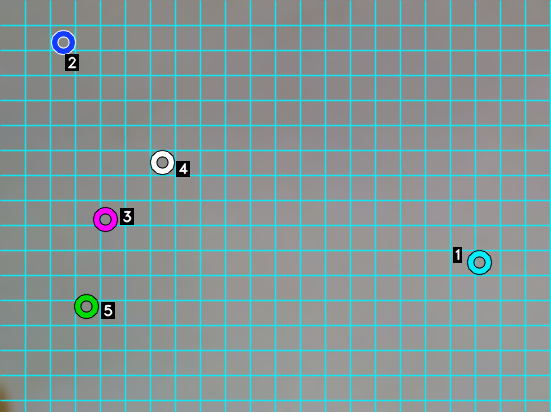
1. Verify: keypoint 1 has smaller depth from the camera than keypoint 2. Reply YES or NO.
NO
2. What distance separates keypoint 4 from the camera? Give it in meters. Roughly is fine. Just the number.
0.18
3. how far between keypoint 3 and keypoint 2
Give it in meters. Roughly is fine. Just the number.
0.04
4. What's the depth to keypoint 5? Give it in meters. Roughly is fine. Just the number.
0.18
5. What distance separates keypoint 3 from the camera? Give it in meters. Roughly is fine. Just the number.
0.18
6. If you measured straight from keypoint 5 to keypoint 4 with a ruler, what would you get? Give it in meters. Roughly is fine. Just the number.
0.04
